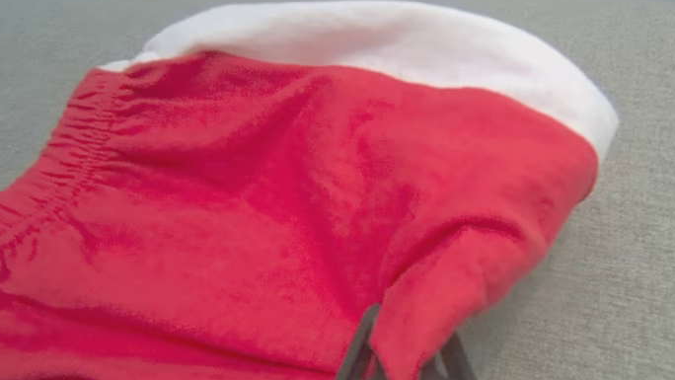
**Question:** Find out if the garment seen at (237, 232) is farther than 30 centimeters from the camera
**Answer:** nope

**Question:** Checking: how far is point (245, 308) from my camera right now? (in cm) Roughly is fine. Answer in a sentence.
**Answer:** I'd say 12 centimeters.

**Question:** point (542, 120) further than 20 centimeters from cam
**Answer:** nope

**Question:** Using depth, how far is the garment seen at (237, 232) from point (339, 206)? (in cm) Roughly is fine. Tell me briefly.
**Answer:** 3 centimeters

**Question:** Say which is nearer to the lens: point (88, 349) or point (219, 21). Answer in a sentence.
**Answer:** Point (88, 349) is the nearer one.

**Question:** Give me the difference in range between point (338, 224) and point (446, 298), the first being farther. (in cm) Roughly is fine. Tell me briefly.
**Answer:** 3 centimeters behind.

